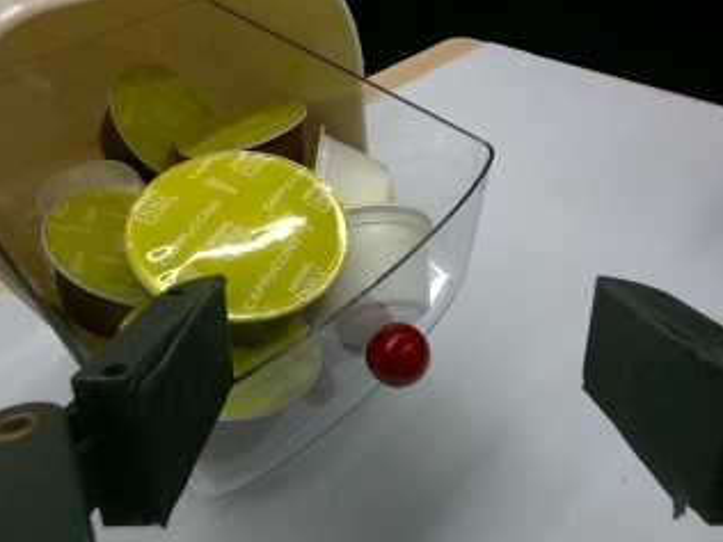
Question: Which one is closer to the lens, the spot at pixel (300,266) or the spot at pixel (721,261), in this image?
Answer: The spot at pixel (300,266).

Question: Tell me how far into the scene the spot at pixel (628,513) sits, measured from the camera.
Answer: 0.215 meters.

Question: Estimate how far from the lens the spot at pixel (211,117) is.
Answer: 0.207 meters.

Question: Along the camera's optical axis, how much farther is the spot at pixel (104,236) than the spot at pixel (136,364)?
Answer: 0.102 meters.

